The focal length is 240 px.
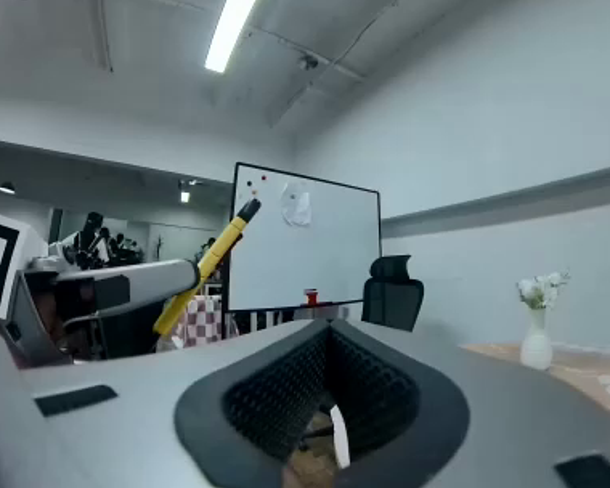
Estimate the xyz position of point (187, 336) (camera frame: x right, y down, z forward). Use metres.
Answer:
(-0.827, 0.657, 1.633)

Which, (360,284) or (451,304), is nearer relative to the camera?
(451,304)

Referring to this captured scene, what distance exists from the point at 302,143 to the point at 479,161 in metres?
2.638

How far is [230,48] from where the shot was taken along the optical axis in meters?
1.637

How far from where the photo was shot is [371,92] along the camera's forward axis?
81.78 inches

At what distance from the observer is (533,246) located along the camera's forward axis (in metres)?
1.036

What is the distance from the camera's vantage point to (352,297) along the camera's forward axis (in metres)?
1.771

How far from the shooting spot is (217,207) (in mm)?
5936

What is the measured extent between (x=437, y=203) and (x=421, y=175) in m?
0.258

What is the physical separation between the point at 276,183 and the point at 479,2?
2.069 m

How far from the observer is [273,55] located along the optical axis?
2197 millimetres

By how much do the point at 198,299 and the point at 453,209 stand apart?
1922 mm

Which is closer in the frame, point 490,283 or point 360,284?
point 490,283

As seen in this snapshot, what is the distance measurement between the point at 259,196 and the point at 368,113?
149.0 cm

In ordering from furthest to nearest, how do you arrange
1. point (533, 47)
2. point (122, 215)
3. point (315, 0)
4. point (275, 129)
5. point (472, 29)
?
point (122, 215) → point (275, 129) → point (315, 0) → point (472, 29) → point (533, 47)

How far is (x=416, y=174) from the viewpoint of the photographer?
163.9 cm

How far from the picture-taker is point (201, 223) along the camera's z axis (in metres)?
5.891

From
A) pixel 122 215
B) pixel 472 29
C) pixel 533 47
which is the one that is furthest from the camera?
pixel 122 215

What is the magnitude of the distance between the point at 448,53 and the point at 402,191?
3.832ft

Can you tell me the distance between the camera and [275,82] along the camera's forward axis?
8.740 ft

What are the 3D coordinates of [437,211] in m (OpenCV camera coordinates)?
(0.921, -0.212, 1.525)

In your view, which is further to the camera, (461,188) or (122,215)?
(122,215)

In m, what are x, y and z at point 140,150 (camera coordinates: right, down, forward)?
(-2.121, -1.111, 2.674)
